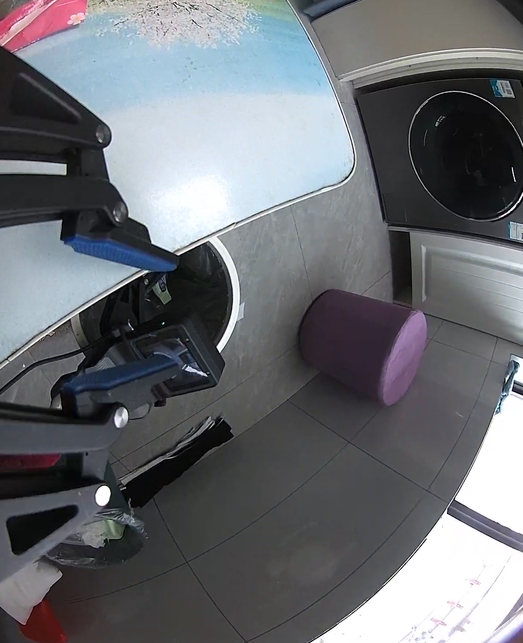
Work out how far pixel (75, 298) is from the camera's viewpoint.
About 4.6 in
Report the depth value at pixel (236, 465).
About 30.3 in
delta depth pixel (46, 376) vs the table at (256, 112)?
About 12.6 in
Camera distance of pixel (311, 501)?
About 23.9 in
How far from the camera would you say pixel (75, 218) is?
About 2.3 in
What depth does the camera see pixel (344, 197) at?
About 34.5 in
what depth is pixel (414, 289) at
About 45.0 in
